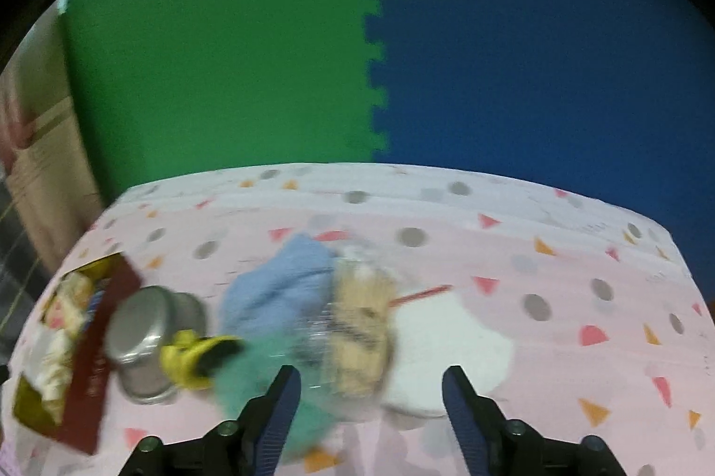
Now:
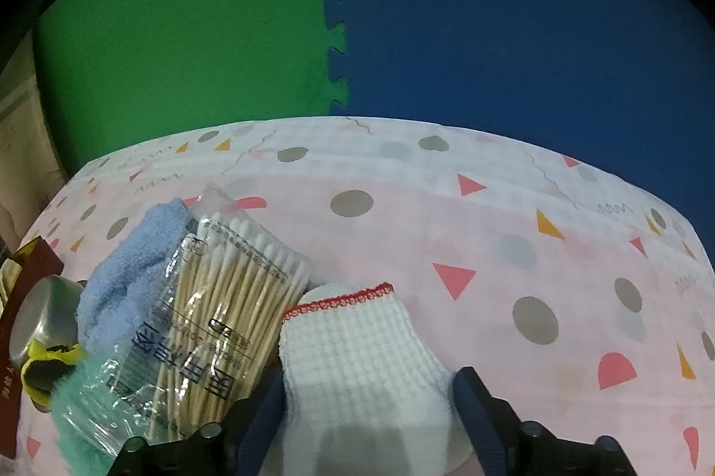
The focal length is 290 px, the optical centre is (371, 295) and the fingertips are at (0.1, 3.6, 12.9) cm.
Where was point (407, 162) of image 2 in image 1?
[441, 203]
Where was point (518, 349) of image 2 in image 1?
[527, 323]
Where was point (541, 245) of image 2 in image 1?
[539, 261]
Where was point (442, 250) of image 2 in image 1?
[475, 267]
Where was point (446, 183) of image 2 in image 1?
[471, 220]
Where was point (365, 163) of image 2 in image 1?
[412, 205]
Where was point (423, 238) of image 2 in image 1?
[462, 260]
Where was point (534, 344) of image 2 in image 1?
[536, 320]
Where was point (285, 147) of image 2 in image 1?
[347, 190]
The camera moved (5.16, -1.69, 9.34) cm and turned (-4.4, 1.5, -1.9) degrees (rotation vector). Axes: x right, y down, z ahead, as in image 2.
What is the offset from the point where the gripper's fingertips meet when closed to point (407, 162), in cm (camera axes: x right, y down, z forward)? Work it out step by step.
In image 1: (441, 203)
Lens distortion: too large to triangulate
Depth ≈ 23.6 cm
Right of the camera ≈ 3.1 cm
Down from the camera ≈ -11.8 cm
From the fingertips = (right, down, depth) - fingertips = (3.1, -11.8, 23.6) - (0.1, 3.6, 12.9) = (3.0, -15.4, 10.7) cm
Between the fingers? no
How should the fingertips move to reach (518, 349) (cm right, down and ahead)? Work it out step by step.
In image 1: (527, 323)
Lens distortion: large, but it has little effect on this depth
With the camera's turn undone = (527, 323) rotated by (4.4, -1.5, 1.9) degrees = (516, 305)
Parallax in y = 305 - 349 = -44 px
Pixels from centre = 305 - 295 = 10 px
Depth = (focal length * move down - pixels from centre * move ahead) / parallax = (290 * (-1.69) - 10 * 9.34) / (-44) = (-490.1 - 93.4) / (-44) = -583.5 / (-44) = 13.3 cm
Right of the camera ≈ 7.6 cm
Down from the camera ≈ 2.8 cm
From the fingertips = (right, down, depth) - fingertips = (7.6, 2.8, 13.3) - (0.1, 3.6, 12.9) = (7.5, -0.8, 0.4) cm
Between the fingers? no
